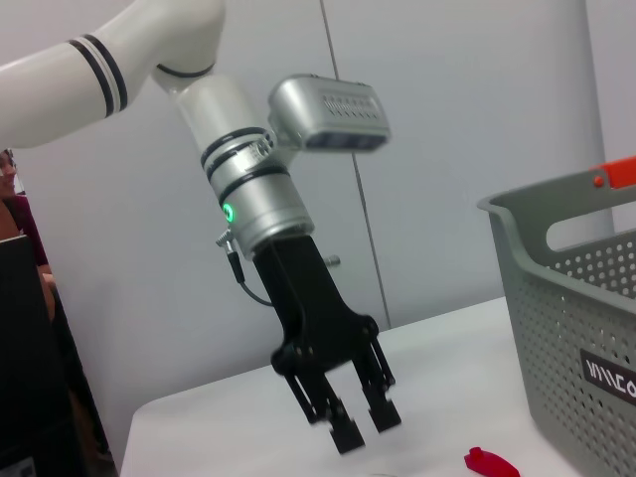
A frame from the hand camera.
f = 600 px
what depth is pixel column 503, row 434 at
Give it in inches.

That's 19.9 in.

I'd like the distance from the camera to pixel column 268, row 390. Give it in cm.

Estimated at 70.0 cm.

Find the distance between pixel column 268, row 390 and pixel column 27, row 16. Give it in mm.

Around 510 mm, point to point.

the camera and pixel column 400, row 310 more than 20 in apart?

yes

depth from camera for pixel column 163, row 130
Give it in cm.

That's 74.5 cm.

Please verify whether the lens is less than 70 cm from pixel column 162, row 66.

yes

